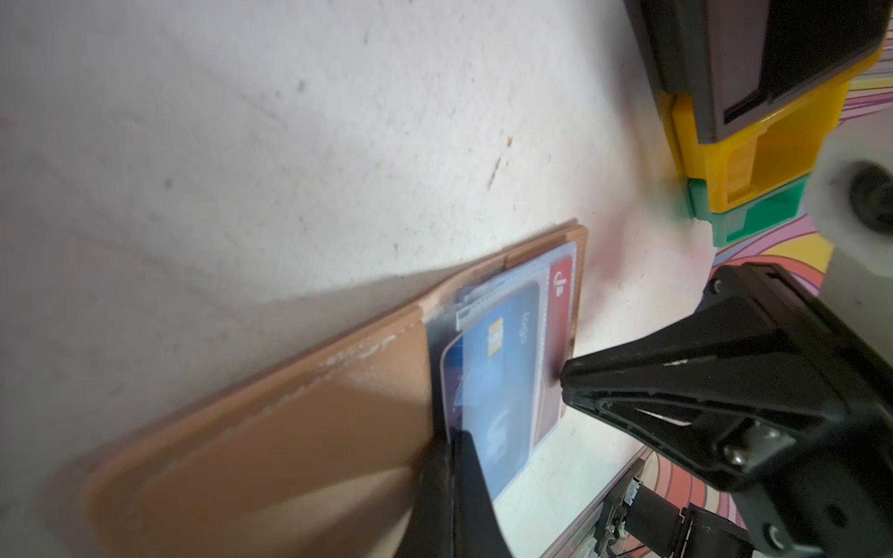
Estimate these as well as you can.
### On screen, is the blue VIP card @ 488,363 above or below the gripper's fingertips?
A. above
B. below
A

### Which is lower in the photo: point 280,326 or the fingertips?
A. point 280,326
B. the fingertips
B

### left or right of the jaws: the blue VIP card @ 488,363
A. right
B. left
A

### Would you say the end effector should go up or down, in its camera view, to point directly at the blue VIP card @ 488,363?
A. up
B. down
A

